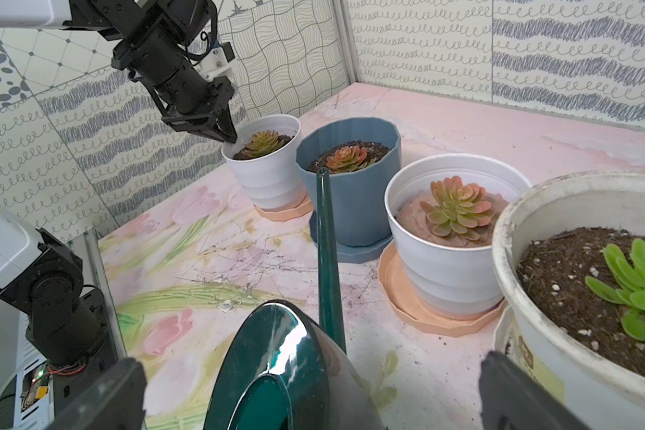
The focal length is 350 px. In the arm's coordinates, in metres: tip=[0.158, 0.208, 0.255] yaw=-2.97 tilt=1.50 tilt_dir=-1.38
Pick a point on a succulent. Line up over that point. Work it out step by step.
Succulent: at (459, 212)
Going straight down, the gripper lands: below the image
Error right in the image: about 0.106 m
Error up in the image: about 0.199 m
Image right, in the arm's axes = (cos(yaw), sin(yaw)) = (cos(-2.97), sin(-2.97)) = (-0.985, -0.171)
Image up, in the arm's axes = (-sin(yaw), cos(yaw)) = (0.171, -0.985)
Move = error right * image right + error up * image up = 0.106 * (-0.985, -0.171) + 0.199 * (0.171, -0.985) = (-0.070, -0.214) m
Goal = tip + move = (0.158, 0.208) + (-0.070, -0.214) = (0.088, -0.006) m
Length of the move = sqrt((-0.070)^2 + (-0.214)^2) = 0.225 m
Lined up before moving (within 0.02 m)? 0.225 >= 0.02, so no
